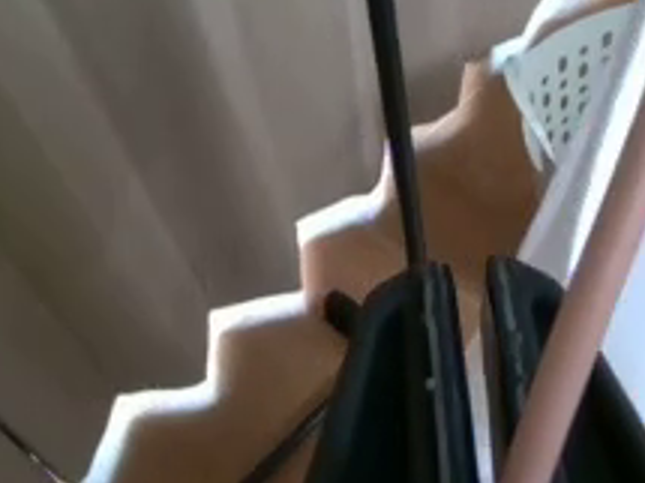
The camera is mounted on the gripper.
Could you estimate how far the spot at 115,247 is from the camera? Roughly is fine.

1097 mm

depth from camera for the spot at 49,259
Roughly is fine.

1039 mm

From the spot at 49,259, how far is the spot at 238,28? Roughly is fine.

311 mm

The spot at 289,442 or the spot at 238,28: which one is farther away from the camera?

the spot at 289,442

